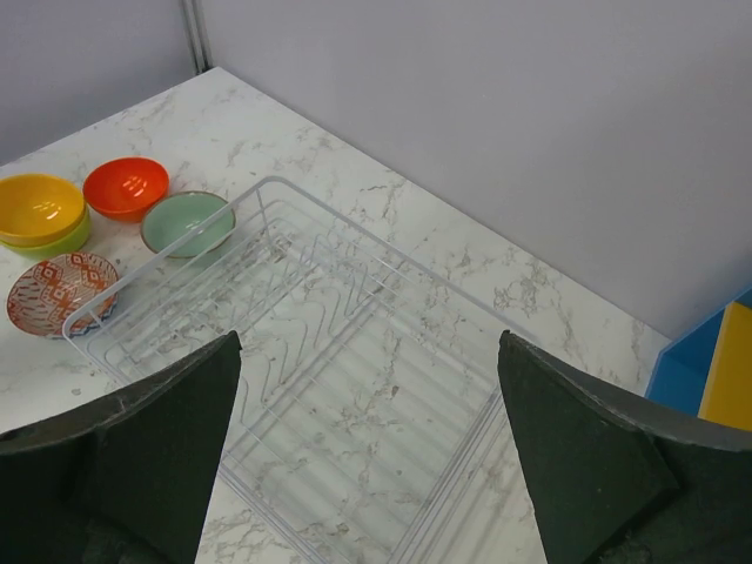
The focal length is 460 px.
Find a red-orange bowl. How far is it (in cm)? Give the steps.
Location: (123, 187)
Endpoints: (100, 212), (152, 159)
Size in the image = sqrt((152 - 100)^2 + (212 - 159)^2) = 74 px
Actual size ≈ 11.0 cm
Distance from the camera = focal length * actual size / size in the image = 460 * 11.0 / 74 = 68.4 cm
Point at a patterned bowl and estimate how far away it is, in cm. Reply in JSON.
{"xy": [59, 284], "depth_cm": 57.4}
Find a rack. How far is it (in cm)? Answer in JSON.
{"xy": [369, 402], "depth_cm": 55.0}
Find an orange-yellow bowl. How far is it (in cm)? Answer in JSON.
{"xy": [42, 206], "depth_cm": 61.0}
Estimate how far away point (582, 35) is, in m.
0.485
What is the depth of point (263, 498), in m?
0.478
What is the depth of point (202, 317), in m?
0.595
